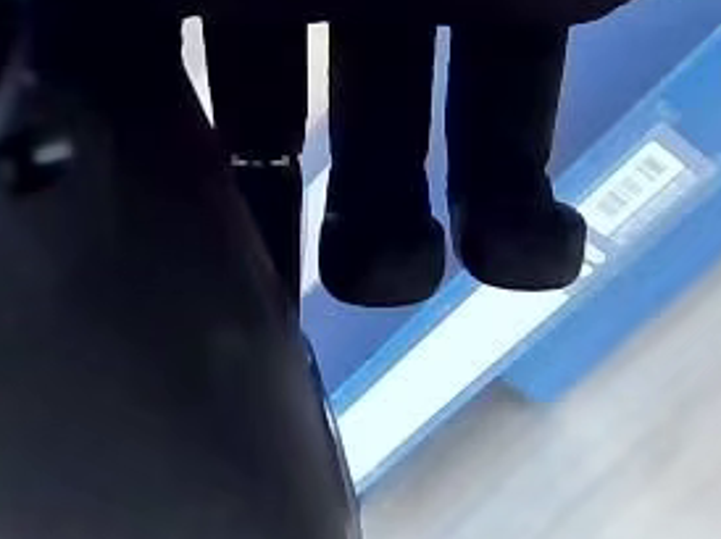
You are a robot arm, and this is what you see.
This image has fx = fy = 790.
Q: Give me the direct distance from the spot at pixel <177, 529> to the spot at pixel <309, 414>.
Options: 3.5 cm | 7.4 cm | 1.7 cm
A: 1.7 cm
Q: In the actual world, the spot at pixel <177, 19> is how far from the spot at pixel <82, 437>?
Options: 6.5 cm | 3.5 cm
A: 3.5 cm
Q: how much further back is the spot at pixel <419, 253> compared to the spot at pixel <177, 529>
Options: 3.5 cm | 5.1 cm
A: 5.1 cm
Q: If you measured straight from the spot at pixel <61, 308> to the spot at pixel <419, 253> with a ruler, what would you get?
Options: 8.0 cm | 4.1 cm | 15.5 cm
A: 8.0 cm
Q: So how far away from us is the spot at pixel <82, 437> in this picture?
Options: 0.8 cm | 6.6 cm | 3.3 cm | 1.7 cm
A: 6.6 cm
Q: what is distance of the spot at pixel <177, 19> to the camera
Options: 6.2 cm | 3.4 cm | 1.9 cm | 11.1 cm
A: 6.2 cm
Q: is the spot at pixel <309, 414> closer than 18 cm to the camera
Options: No | Yes
A: Yes
Q: Under 3.8 cm from the camera, the spot at pixel <193, 277>?
Options: Yes | No
A: No
